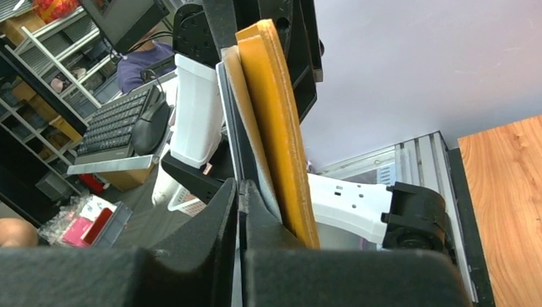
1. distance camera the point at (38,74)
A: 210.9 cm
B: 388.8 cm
B
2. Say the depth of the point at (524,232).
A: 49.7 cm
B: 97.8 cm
A
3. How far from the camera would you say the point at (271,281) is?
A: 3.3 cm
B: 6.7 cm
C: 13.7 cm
A
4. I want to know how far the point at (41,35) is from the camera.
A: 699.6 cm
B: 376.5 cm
B
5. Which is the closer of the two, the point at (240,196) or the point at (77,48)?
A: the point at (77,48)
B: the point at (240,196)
B
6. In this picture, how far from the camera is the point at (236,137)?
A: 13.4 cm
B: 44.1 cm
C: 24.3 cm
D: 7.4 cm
A
